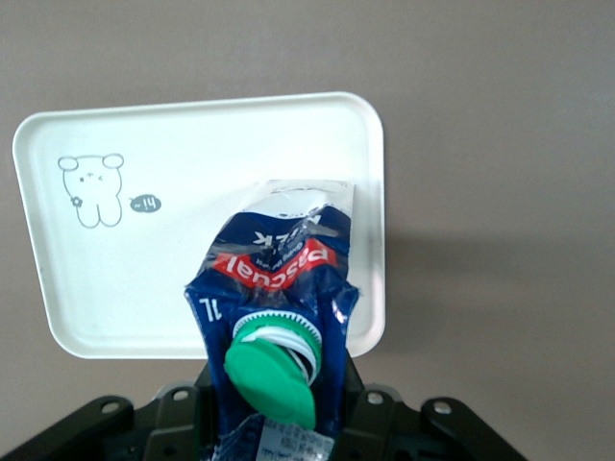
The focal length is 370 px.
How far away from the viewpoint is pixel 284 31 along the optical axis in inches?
11.29

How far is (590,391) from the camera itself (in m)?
0.326

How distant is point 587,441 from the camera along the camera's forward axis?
13.19 inches

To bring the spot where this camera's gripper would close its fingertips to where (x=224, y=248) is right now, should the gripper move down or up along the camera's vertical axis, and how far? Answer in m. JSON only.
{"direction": "up", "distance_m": 0.054}

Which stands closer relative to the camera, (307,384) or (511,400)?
(307,384)

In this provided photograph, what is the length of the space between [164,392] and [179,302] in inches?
9.03

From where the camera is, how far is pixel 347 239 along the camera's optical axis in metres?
0.153

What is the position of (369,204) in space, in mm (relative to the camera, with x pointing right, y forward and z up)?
(48, 301, 23)

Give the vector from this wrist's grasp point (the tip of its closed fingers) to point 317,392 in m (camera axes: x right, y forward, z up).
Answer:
(0.013, -0.039, 0.006)

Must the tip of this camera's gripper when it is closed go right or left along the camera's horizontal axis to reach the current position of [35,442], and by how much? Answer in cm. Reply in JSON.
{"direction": "left", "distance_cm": 6.1}

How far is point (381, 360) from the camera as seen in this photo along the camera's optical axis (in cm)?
33.4

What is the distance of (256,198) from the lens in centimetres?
30.5

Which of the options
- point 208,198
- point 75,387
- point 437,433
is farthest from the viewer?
point 75,387

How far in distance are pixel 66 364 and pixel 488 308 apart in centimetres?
39.9

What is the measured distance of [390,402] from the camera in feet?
0.374

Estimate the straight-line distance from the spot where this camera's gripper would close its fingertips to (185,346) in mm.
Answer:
210

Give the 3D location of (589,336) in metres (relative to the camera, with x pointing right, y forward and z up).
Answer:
(0.240, 0.316, -0.090)

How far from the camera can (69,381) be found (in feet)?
1.194

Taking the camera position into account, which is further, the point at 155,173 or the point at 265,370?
the point at 155,173

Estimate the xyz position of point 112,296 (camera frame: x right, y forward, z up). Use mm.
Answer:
(-182, 342, -60)

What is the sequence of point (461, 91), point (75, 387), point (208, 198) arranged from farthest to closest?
point (75, 387), point (208, 198), point (461, 91)

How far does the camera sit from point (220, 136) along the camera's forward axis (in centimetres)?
30.5

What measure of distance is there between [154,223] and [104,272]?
0.070 m

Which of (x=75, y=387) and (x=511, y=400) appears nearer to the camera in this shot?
(x=511, y=400)

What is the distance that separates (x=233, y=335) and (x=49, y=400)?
0.369 m

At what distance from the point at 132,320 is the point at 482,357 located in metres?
0.321

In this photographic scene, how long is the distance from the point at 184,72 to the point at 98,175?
4.57 inches
